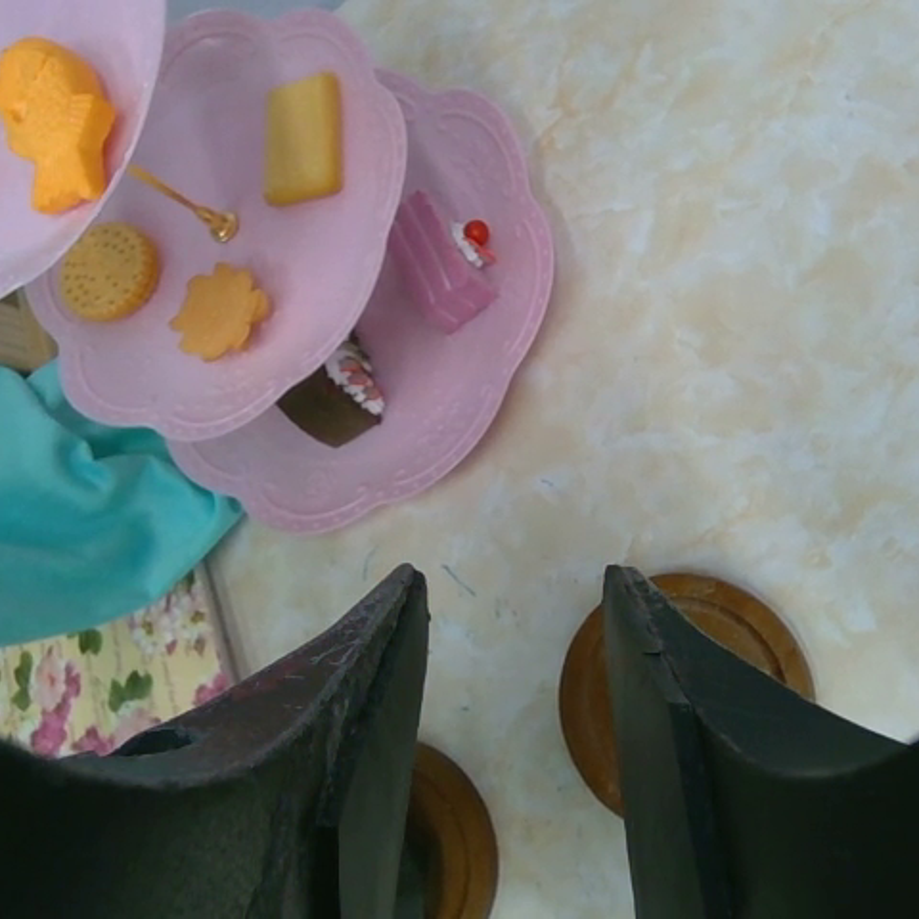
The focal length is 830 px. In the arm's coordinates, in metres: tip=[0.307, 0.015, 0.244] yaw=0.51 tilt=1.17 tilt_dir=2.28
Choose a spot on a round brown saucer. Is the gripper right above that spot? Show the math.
Round brown saucer: at (728, 613)
Spot straight below the gripper: (755, 637)
Gap right in the picture ≈ -0.009 m
Gap up in the picture ≈ 0.009 m
Picture right, in the arm's axes = (cos(yaw), sin(yaw)) = (cos(0.51), sin(0.51)) = (0.873, 0.488)
Picture up, in the arm's axes = (-sin(yaw), cos(yaw)) = (-0.488, 0.873)
Move = gap right * picture right + gap up * picture up = -0.009 * (0.873, 0.488) + 0.009 * (-0.488, 0.873) = (-0.012, 0.003) m
Goal = tip + move = (0.307, 0.015) + (-0.012, 0.003) = (0.295, 0.018) m
Length of the move = sqrt((-0.012)^2 + 0.003^2) = 0.012 m
Lined up (within 0.02 m)? 0.012 < 0.02, so yes
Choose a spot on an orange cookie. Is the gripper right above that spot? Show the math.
Orange cookie: at (226, 305)
Spot straight below the gripper: (755, 637)
Gap right in the picture ≈ -0.189 m
Gap up in the picture ≈ 0.135 m
Picture right, in the arm's axes = (cos(yaw), sin(yaw)) = (cos(0.51), sin(0.51)) = (0.873, 0.488)
Picture up, in the arm's axes = (-sin(yaw), cos(yaw)) = (-0.488, 0.873)
Move = gap right * picture right + gap up * picture up = -0.189 * (0.873, 0.488) + 0.135 * (-0.488, 0.873) = (-0.231, 0.026) m
Goal = tip + move = (0.307, 0.015) + (-0.231, 0.026) = (0.076, 0.041) m
Length of the move = sqrt((-0.231)^2 + 0.026^2) = 0.232 m
Lined up (within 0.02 m)? 0.232 >= 0.02, so no
